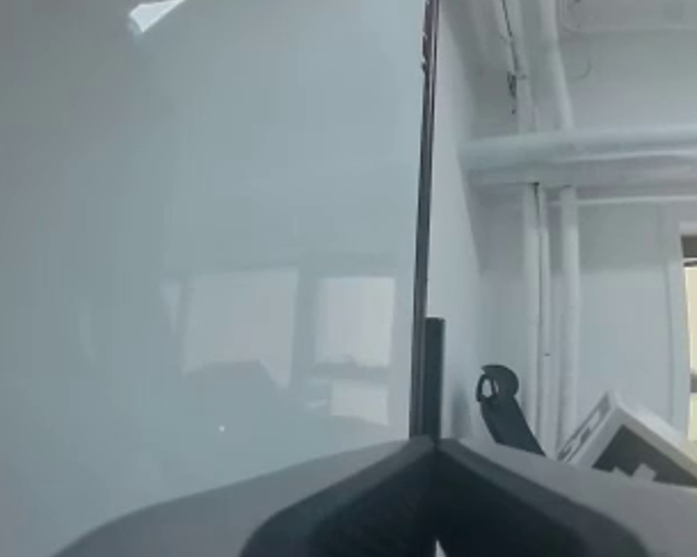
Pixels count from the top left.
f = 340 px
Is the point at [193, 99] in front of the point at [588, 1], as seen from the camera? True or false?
True

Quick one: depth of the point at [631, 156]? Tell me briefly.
I'd estimate 1.19 metres.

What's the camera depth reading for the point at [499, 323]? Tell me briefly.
I'd say 1.82 metres.

